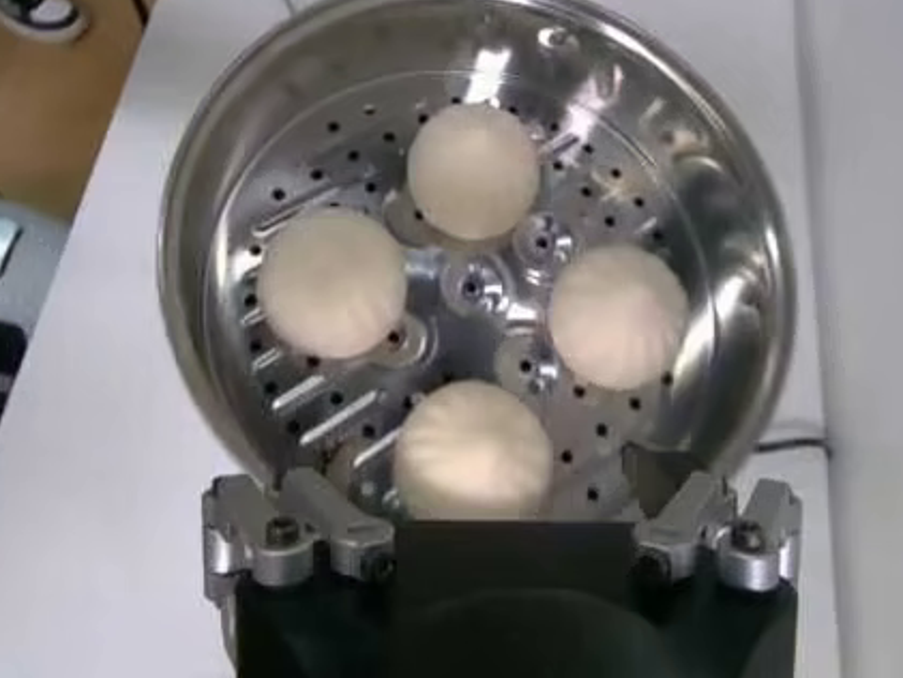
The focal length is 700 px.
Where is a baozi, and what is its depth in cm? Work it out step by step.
Location: (472, 170)
Edges: (406, 171), (541, 171)
Size in pixels = 541 - 406 = 135 px
Real size ≈ 7.4 cm
Distance = focal length × real size / size in pixels = 700 × 7.4 / 135 = 38.4 cm
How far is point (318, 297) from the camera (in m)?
0.335
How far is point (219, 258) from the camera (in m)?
0.366
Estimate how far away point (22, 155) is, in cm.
131.3
